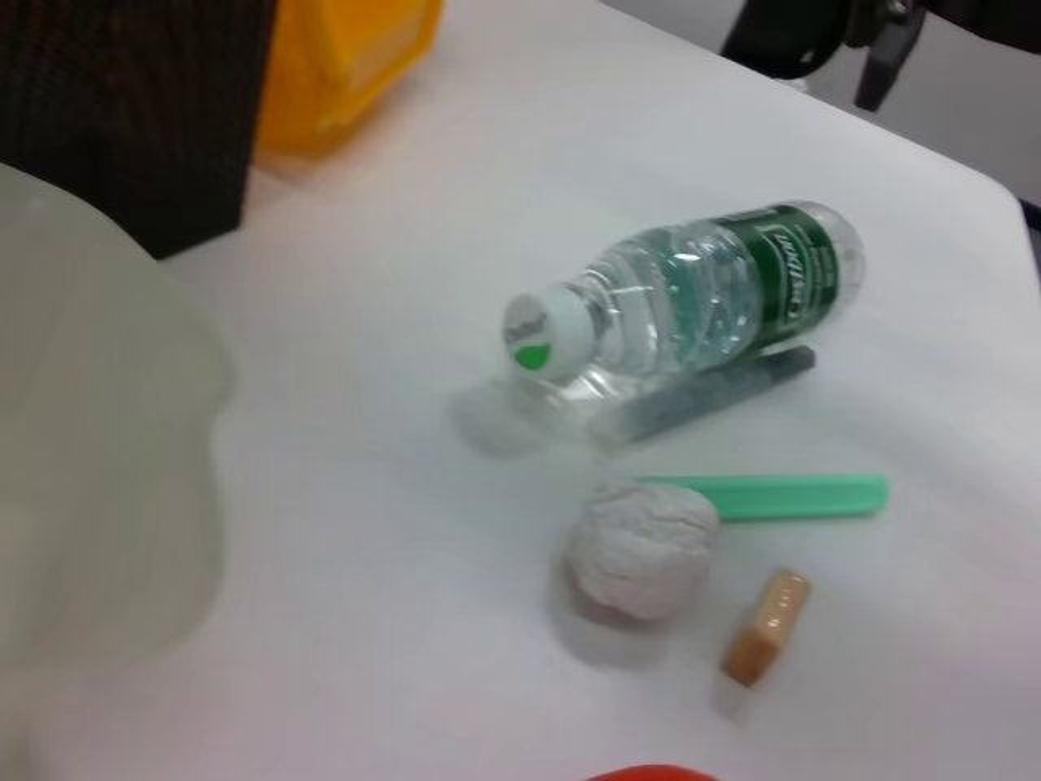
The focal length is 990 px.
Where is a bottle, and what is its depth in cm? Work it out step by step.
Pixel: (700, 293)
Edges: (670, 227), (697, 369)
Apparent size = sqrt((697 - 670)^2 + (369 - 227)^2) = 145 px
Real size: about 5.6 cm
Depth = focal length * real size / apparent size = 990 * 5.6 / 145 = 38.2 cm
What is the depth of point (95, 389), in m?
0.26
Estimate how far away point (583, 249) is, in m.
0.46
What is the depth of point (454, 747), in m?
0.26
